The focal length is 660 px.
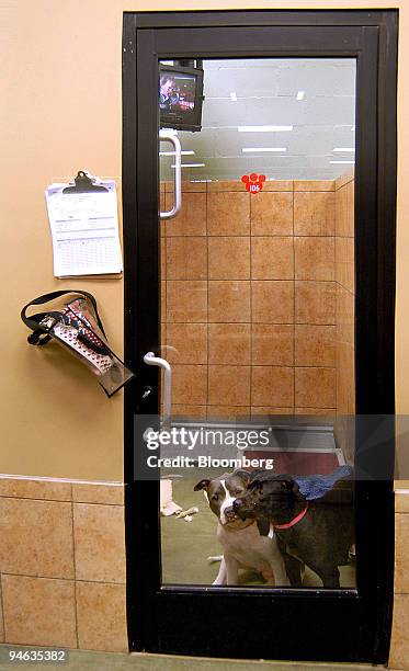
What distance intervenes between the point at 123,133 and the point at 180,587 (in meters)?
1.57

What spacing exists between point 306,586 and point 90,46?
1964 mm

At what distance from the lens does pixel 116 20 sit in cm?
218

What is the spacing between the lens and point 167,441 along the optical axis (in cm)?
226

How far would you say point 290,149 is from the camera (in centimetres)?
215

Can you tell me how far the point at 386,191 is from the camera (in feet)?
7.07

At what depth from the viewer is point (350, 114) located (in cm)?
216

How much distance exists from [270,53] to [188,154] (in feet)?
1.38

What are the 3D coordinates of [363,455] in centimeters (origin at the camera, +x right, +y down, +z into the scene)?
(53, 40, 222)

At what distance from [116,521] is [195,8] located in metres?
1.73

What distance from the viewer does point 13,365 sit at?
2318mm

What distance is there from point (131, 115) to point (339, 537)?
5.21 feet

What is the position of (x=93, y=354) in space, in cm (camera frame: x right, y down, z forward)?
(-36, 6, 218)

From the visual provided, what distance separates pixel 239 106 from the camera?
85.2 inches

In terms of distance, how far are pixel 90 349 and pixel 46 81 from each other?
0.91 metres

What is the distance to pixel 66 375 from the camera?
2.29m

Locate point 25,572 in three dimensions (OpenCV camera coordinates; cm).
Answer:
(-63, 84, 234)

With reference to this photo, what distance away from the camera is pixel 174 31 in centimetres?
217
